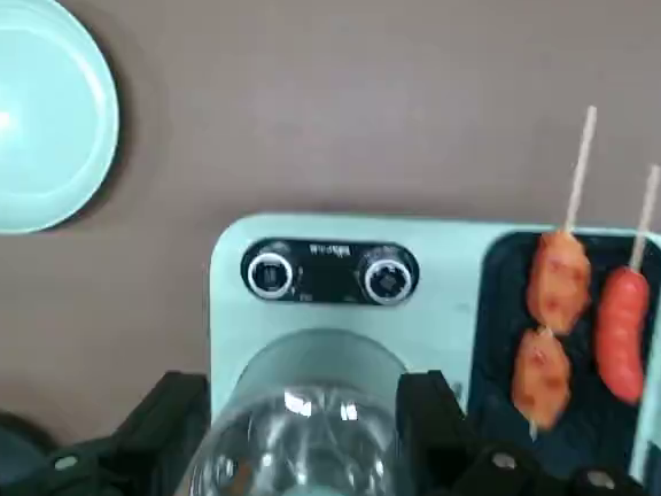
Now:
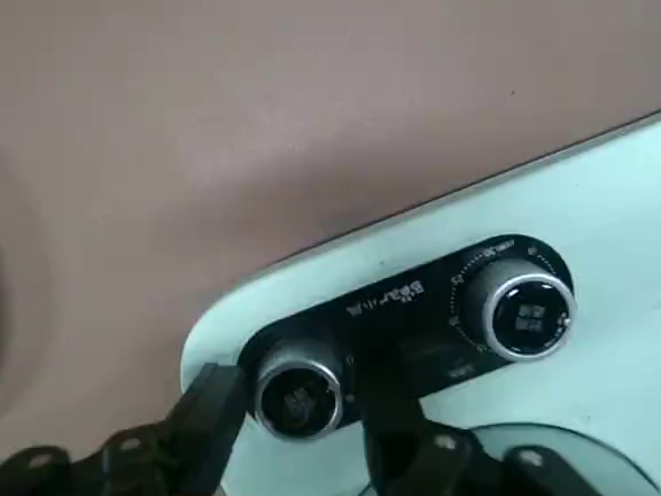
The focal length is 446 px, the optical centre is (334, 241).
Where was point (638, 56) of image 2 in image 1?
[512, 190]
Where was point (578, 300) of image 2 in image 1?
[418, 289]
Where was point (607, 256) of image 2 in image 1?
[439, 275]
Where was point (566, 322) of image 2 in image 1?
[402, 290]
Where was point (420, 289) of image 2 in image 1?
[348, 253]
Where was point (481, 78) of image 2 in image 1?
[429, 165]
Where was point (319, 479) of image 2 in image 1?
[259, 323]
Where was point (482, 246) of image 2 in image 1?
[385, 245]
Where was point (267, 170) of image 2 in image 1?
[300, 162]
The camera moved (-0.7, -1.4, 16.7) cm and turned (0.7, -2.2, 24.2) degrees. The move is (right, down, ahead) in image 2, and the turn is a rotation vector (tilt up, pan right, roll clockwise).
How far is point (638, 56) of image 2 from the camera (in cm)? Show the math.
Match in image 1: (512, 190)
Lens distortion: small
Corrected for the turn = (512, 190) rotated by (-0.7, 2.2, -24.2) degrees = (495, 122)
Disparity in x = 495 - 638 = -143 px
Pixels from centre = 495 - 334 = 161 px
Depth = (focal length * move right - pixels from centre * move ahead) / disparity = (446 * (-0.7) - 161 * 16.7) / (-143) = (-312.2 - 2688.7) / (-143) = -3000.9 / (-143) = 21.0 cm
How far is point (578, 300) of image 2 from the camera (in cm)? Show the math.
Match in image 1: (418, 289)
Lens distortion: small
Corrected for the turn = (418, 289) rotated by (-0.7, 2.2, -24.2) degrees = (449, 252)
Disparity in x = 449 - 578 = -129 px
Pixels from centre = 449 - 334 = 115 px
Depth = (focal length * move right - pixels from centre * move ahead) / disparity = (446 * (-0.7) - 115 * 16.7) / (-129) = (-312.2 - 1920.5) / (-129) = -2232.7 / (-129) = 17.3 cm
